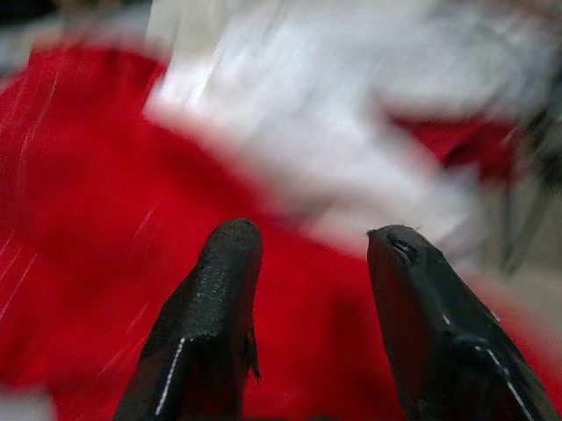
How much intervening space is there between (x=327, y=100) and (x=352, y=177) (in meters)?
0.062

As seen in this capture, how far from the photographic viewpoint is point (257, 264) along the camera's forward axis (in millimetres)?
87

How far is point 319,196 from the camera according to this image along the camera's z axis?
0.614 ft

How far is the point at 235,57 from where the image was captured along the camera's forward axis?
10.13 inches

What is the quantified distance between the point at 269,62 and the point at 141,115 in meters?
0.093

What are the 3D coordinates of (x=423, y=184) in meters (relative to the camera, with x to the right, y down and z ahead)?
(0.076, -0.015, 0.193)

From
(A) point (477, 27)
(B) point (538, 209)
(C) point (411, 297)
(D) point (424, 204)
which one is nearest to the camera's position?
(C) point (411, 297)

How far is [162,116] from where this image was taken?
234 millimetres

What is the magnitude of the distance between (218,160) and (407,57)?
16.1 centimetres

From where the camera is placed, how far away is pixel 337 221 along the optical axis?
187mm

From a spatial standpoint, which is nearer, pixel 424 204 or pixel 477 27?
pixel 424 204

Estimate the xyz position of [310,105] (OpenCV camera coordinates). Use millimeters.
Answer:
(17, -66, 219)

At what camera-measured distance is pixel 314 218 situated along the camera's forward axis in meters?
0.192

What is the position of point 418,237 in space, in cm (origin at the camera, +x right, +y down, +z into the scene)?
(3.3, 0.6, 8.6)

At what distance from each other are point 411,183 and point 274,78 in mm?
111

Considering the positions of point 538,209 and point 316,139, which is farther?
point 538,209

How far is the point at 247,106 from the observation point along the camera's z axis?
0.222 meters

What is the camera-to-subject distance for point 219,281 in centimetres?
6.7

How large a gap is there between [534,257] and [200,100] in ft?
3.368

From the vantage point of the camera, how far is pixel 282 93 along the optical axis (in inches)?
8.79

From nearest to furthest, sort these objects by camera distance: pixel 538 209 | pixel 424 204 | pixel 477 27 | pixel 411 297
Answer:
pixel 411 297, pixel 424 204, pixel 477 27, pixel 538 209

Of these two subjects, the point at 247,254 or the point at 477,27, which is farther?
the point at 477,27

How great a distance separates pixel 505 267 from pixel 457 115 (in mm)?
857
